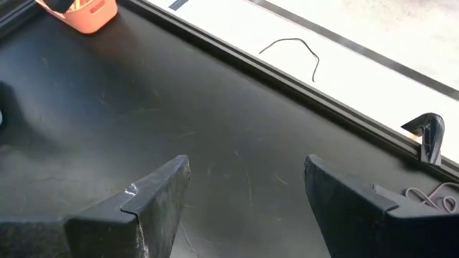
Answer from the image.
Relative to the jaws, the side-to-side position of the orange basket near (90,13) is 25 cm to the left.
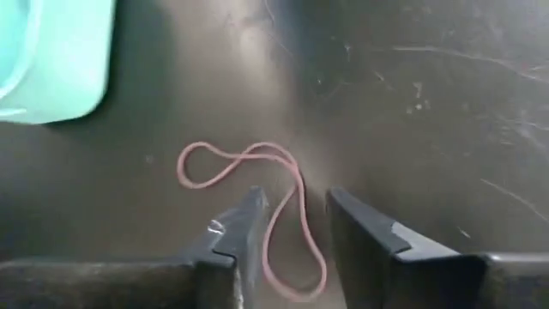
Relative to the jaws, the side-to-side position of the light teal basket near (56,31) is 14 cm to the left.
